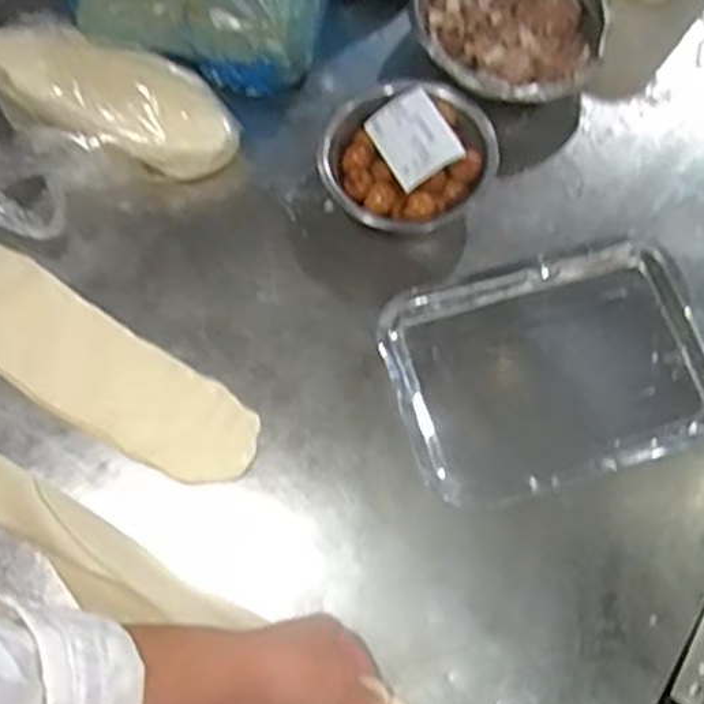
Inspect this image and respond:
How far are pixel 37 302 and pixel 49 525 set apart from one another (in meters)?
0.177

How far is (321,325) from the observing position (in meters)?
0.678

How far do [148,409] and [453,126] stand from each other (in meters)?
0.345

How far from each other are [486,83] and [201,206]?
27.2cm

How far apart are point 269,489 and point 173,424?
88 mm

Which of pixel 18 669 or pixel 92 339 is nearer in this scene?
pixel 18 669

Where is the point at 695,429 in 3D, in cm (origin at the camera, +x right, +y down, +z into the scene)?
(26.3, 5.9, 62.3)

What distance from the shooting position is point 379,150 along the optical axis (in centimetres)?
71.7

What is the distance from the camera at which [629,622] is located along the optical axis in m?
0.574

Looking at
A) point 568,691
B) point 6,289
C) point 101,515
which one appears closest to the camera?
point 568,691

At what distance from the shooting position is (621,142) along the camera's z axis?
0.753m

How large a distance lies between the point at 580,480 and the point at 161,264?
1.261ft

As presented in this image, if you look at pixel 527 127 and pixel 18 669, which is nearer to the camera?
pixel 18 669

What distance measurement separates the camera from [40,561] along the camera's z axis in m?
0.626

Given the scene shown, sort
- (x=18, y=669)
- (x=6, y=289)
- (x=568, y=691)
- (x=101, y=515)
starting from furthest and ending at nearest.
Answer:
1. (x=6, y=289)
2. (x=101, y=515)
3. (x=568, y=691)
4. (x=18, y=669)

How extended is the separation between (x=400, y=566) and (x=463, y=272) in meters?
0.251

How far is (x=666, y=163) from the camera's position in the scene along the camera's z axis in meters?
0.744

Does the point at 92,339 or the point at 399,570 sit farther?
the point at 92,339

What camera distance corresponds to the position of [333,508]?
626 mm

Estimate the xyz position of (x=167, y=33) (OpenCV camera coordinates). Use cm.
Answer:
(-15.0, -26.1, 72.3)

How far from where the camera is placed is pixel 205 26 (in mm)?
710

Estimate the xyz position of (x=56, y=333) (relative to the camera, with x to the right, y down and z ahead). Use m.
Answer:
(-0.227, -0.013, 0.674)

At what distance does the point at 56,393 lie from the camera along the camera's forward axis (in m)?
0.659
